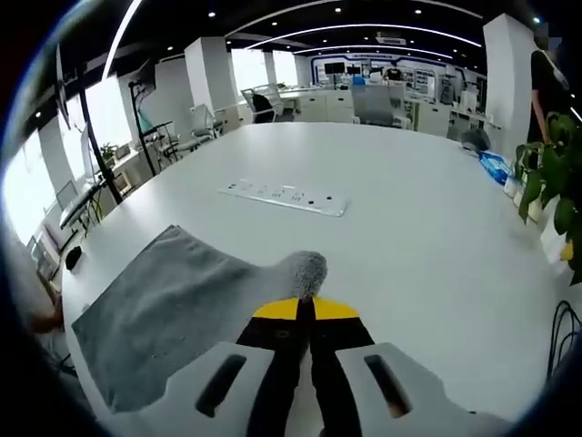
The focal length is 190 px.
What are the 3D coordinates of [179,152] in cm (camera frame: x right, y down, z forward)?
(-198.8, -100.6, 262.7)

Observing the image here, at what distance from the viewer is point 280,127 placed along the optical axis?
0.818 meters

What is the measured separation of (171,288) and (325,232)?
241 mm

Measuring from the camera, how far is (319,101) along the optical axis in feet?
7.444

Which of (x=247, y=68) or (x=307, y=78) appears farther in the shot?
(x=307, y=78)

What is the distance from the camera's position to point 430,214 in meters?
0.272

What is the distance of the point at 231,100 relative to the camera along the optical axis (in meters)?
3.746

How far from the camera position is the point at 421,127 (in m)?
1.800

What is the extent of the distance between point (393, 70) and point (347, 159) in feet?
19.284

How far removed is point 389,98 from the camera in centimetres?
172.0

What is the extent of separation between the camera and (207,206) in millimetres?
370

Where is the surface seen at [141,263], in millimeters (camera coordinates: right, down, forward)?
(-290, 92, 255)

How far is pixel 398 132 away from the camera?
2.064 ft

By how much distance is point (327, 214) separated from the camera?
0.305 m

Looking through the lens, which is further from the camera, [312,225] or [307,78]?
[307,78]

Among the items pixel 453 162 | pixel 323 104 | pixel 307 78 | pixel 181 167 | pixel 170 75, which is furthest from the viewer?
pixel 307 78

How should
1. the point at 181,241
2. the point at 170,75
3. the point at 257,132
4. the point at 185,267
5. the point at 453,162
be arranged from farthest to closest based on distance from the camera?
the point at 170,75 > the point at 257,132 > the point at 453,162 > the point at 181,241 > the point at 185,267

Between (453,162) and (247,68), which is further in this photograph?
(247,68)

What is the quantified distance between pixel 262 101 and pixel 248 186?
90.63 inches

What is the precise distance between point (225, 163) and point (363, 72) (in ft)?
19.115

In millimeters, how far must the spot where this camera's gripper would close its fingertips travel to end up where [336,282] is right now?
91

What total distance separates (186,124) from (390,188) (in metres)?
5.029

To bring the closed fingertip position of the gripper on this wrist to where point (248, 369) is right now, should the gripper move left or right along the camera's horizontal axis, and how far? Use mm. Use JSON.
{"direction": "left", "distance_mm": 29}

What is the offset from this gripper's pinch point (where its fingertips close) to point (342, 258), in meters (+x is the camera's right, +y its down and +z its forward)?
(0.043, 0.001, 0.108)

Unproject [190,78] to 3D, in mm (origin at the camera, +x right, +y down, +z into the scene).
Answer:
(-2517, -3098, 3090)

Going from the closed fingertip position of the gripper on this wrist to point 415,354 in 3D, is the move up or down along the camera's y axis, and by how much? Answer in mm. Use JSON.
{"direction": "down", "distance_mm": 83}

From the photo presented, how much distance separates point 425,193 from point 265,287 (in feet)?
1.077
